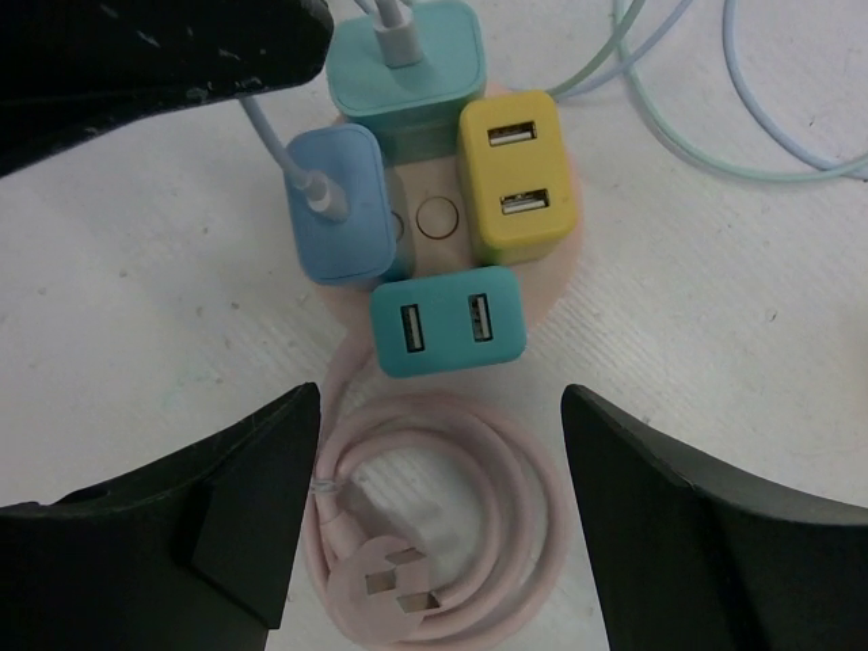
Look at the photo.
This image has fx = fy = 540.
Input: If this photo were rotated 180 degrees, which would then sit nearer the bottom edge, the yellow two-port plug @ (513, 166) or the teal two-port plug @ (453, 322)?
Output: The yellow two-port plug
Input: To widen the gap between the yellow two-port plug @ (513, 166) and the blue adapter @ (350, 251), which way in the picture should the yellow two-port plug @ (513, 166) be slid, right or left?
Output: Right
